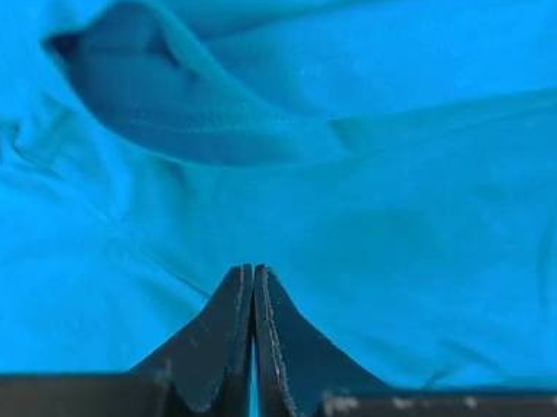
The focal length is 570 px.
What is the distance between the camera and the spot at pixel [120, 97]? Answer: 0.163 metres
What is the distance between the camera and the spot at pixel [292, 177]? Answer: 0.177 metres
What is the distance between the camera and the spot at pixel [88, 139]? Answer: 0.177 metres
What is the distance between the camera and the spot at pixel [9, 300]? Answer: 0.197 metres
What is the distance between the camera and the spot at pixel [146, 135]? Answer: 0.162 metres
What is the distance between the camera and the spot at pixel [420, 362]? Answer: 0.194 metres
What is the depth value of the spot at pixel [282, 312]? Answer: 0.110 metres
